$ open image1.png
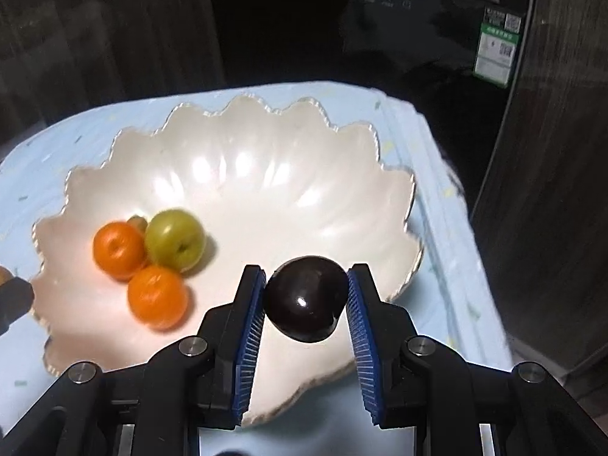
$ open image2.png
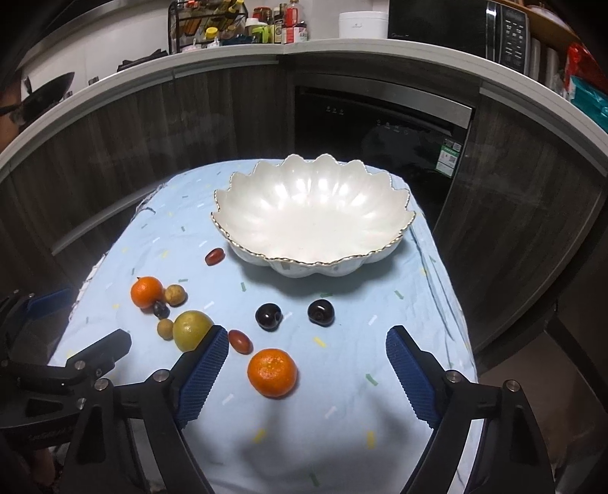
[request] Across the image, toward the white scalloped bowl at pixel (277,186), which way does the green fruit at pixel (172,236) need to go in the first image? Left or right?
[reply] right
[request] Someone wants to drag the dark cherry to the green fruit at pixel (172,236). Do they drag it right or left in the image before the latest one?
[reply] left
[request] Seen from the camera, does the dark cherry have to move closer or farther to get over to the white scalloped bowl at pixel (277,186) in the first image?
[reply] farther
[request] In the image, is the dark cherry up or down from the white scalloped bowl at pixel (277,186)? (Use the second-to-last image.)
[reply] down
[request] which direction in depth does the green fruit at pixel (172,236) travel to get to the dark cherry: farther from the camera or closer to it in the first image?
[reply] closer
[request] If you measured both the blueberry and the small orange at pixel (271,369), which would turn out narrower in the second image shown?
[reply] the blueberry
